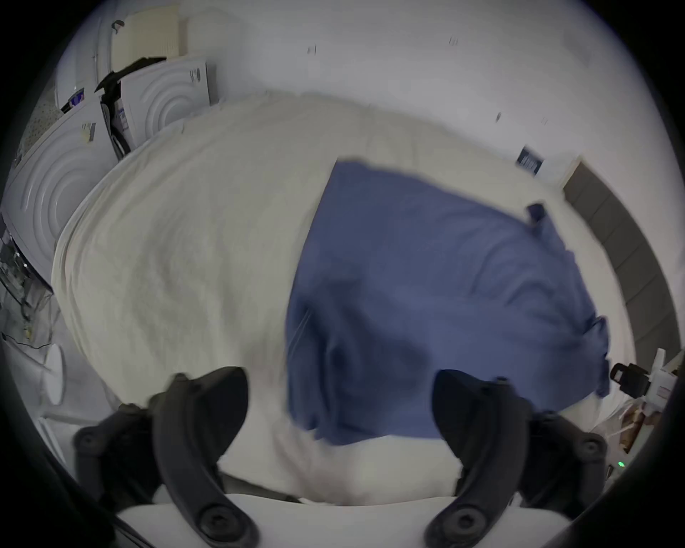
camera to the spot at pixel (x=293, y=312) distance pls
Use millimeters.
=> approximately 154mm
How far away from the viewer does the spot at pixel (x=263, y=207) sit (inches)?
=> approximately 8.7in
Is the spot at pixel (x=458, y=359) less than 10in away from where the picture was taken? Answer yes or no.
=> yes
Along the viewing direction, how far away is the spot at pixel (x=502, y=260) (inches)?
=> approximately 8.8in
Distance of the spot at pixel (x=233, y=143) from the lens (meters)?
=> approximately 0.308m
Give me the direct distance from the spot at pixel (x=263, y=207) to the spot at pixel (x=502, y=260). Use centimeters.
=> approximately 31.9cm
